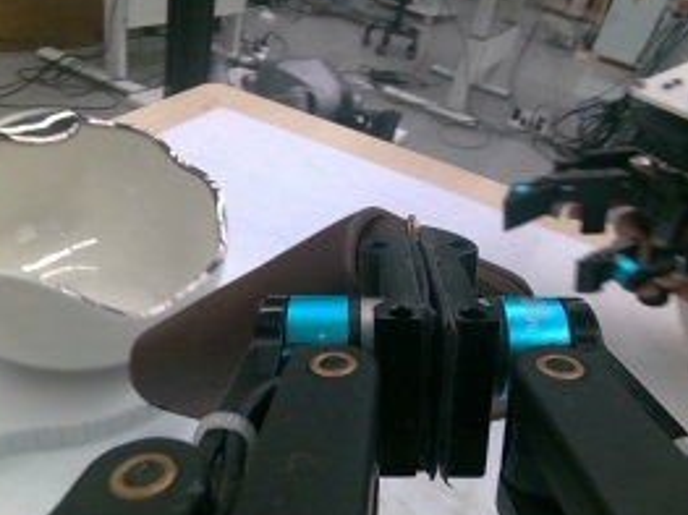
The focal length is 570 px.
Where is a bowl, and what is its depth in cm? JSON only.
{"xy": [71, 244], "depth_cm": 32.0}
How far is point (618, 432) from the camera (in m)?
0.062
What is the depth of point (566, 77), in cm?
359.5
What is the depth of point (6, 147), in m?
0.252
